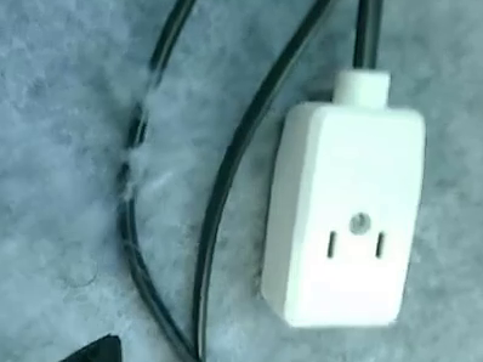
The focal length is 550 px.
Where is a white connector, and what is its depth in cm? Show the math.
Position in the image: (351, 158)
Endpoints: (330, 326), (360, 70)
Span in pixels = sqrt((360 - 330)^2 + (326 - 70)^2) = 258 px
True span ≈ 5.5 cm
Distance = focal length * true span / span in pixels = 550 * 5.5 / 258 = 11.7 cm
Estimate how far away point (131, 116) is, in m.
0.12
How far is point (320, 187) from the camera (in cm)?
11.4
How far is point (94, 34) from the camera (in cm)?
11.8
